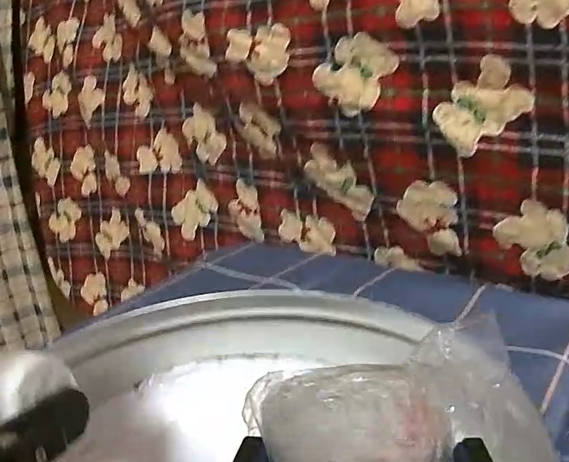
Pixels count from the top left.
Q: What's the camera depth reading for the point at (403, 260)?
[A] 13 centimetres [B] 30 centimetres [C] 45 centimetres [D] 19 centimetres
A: C
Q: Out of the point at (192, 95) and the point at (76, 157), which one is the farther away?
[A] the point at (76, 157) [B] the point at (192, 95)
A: A
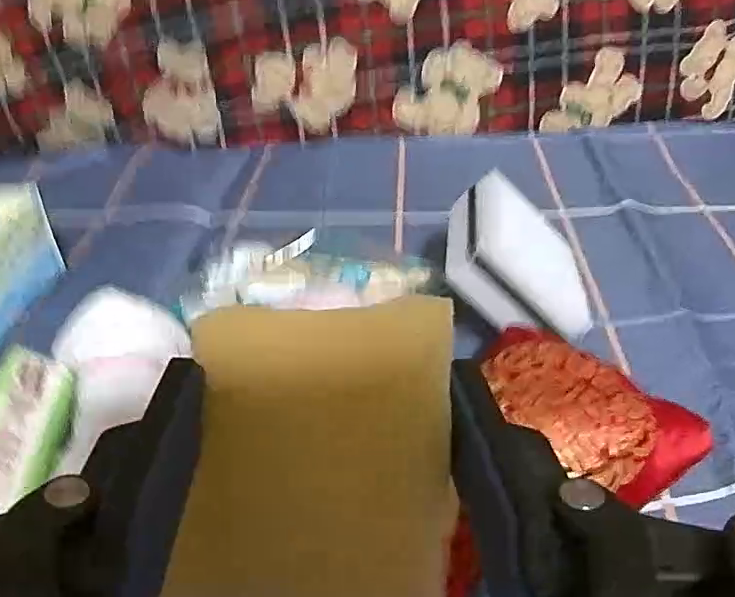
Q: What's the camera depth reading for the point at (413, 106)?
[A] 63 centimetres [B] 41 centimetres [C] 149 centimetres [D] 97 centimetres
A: B
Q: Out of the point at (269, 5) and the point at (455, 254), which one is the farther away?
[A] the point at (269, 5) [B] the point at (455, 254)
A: A
